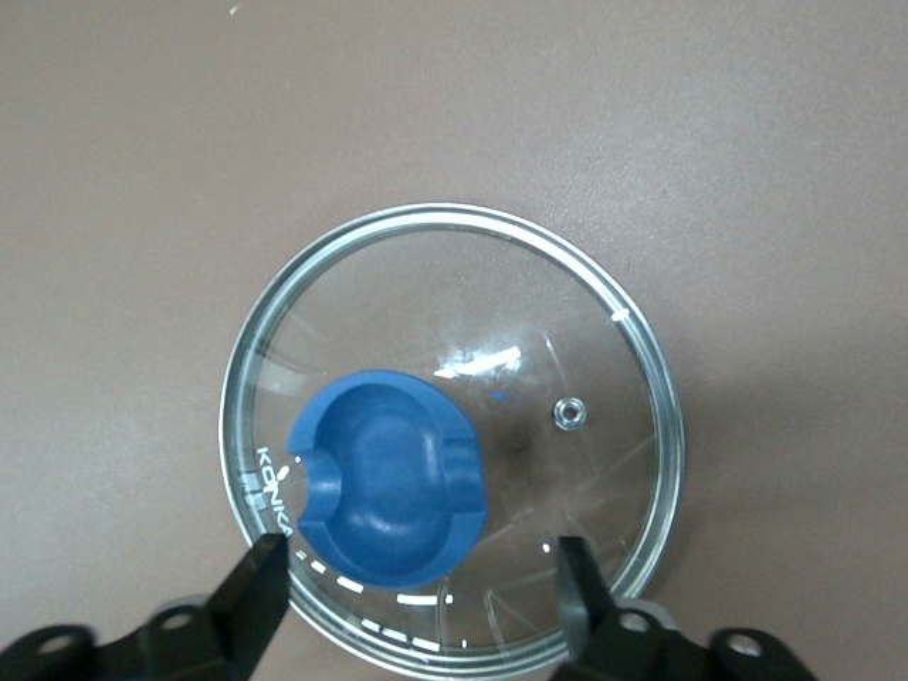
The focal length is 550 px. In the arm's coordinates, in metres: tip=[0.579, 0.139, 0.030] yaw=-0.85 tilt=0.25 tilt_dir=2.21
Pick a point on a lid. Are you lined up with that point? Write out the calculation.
Lid: at (399, 485)
Spot straight below the gripper: (423, 554)
Offset right in the picture ≈ -0.004 m
Offset up in the picture ≈ 0.025 m
Picture right, in the arm's axes = (cos(yaw), sin(yaw)) = (cos(-0.85), sin(-0.85)) = (0.660, -0.751)
Picture up, in the arm's axes = (-sin(yaw), cos(yaw)) = (0.751, 0.660)
Move = offset right × picture right + offset up × picture up = -0.004 × (0.660, -0.751) + 0.025 × (0.751, 0.660) = (0.016, 0.020) m
New position = tip + move = (0.579, 0.139) + (0.016, 0.020) = (0.595, 0.159) m
Distance to move = √(0.016² + 0.020²) = 0.026 m
Lined up (within 0.02 m)? 0.026 ≥ 0.02, so no
